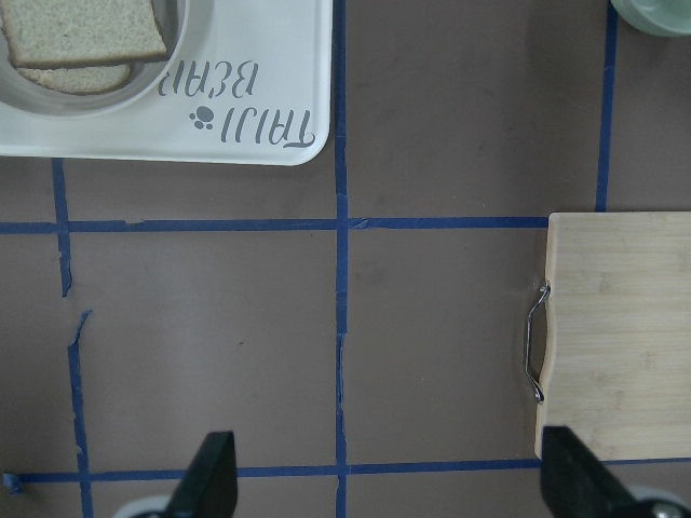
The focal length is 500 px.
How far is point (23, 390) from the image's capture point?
1.485 feet

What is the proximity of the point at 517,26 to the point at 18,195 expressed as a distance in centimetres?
45.5

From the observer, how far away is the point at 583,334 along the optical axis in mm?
459

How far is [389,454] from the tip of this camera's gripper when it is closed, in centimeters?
35.2

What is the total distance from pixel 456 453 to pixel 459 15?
15.89 inches

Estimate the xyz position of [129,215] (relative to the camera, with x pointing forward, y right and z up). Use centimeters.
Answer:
(43.8, -19.5, 3.5)

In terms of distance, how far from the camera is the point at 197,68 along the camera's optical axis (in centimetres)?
42.2

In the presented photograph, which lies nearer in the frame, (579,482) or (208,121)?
(579,482)

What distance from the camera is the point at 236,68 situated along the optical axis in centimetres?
42.2

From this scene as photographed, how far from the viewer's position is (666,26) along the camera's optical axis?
39.8 cm

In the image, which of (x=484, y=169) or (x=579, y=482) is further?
(x=484, y=169)

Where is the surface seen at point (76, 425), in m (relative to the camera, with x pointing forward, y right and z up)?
(0.461, -0.255, -0.158)

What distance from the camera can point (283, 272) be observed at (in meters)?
0.452

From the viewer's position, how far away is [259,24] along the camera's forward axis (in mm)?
418

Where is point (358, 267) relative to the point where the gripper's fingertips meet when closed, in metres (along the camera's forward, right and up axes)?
(0.295, -0.004, 0.050)

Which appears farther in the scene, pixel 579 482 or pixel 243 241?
pixel 243 241

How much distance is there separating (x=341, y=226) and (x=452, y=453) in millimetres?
248

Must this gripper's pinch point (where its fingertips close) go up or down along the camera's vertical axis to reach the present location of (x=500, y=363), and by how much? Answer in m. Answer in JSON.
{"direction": "down", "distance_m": 0.042}

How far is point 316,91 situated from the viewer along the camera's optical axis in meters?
0.426

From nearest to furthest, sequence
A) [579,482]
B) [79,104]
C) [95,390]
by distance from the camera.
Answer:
[579,482] < [79,104] < [95,390]

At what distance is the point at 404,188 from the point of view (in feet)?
1.462

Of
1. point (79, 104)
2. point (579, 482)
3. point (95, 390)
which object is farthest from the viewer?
point (95, 390)

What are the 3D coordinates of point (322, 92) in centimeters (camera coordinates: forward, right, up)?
(42.4, -2.5, 13.9)

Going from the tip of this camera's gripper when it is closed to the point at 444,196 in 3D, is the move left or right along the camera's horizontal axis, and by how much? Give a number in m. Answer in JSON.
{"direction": "right", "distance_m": 0.072}

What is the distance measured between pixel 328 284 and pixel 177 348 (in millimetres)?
150

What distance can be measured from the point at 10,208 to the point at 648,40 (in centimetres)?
57.7

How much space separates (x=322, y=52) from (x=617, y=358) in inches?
15.12
